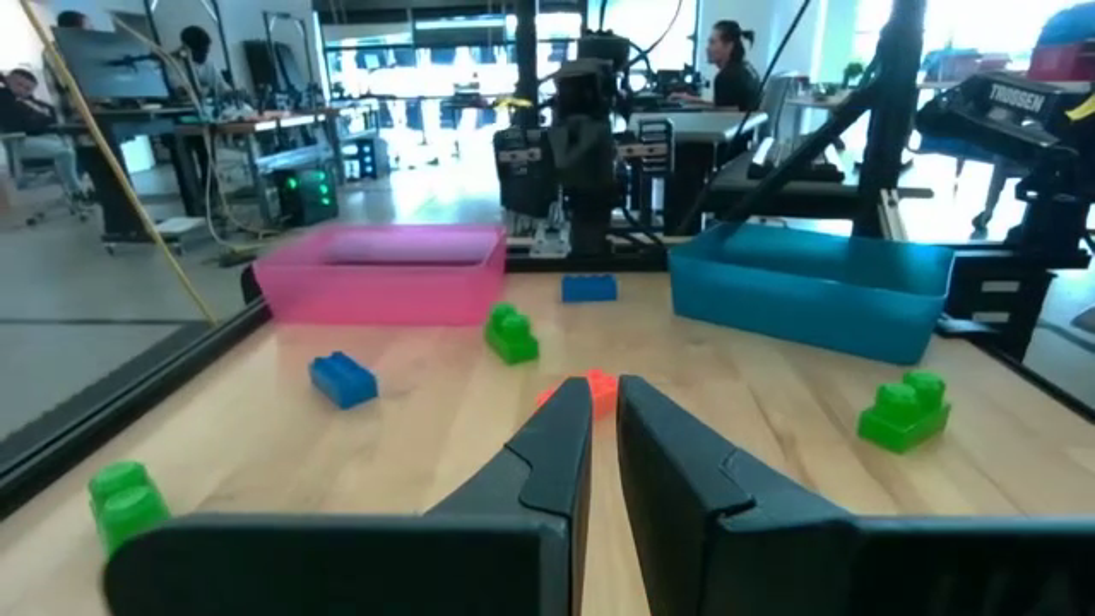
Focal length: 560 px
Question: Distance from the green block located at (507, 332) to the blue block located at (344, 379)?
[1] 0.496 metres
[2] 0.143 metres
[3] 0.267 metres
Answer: 2

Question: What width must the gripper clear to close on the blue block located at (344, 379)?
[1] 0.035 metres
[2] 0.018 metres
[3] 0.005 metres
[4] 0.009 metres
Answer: 1

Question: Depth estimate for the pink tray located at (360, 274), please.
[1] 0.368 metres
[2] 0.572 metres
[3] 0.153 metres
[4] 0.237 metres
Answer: 2

